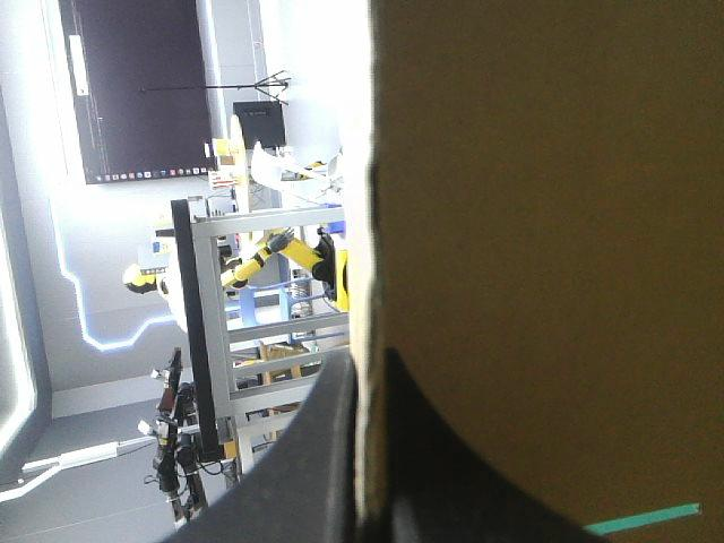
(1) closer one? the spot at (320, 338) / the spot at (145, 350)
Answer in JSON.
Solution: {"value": "spot at (320, 338)"}
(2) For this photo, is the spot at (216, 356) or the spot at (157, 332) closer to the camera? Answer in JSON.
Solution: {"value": "spot at (216, 356)"}
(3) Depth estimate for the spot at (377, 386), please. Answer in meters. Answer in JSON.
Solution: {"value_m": 0.10}
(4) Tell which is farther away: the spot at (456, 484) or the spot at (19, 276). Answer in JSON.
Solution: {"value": "spot at (19, 276)"}
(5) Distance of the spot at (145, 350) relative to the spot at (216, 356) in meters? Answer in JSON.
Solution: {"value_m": 4.05}
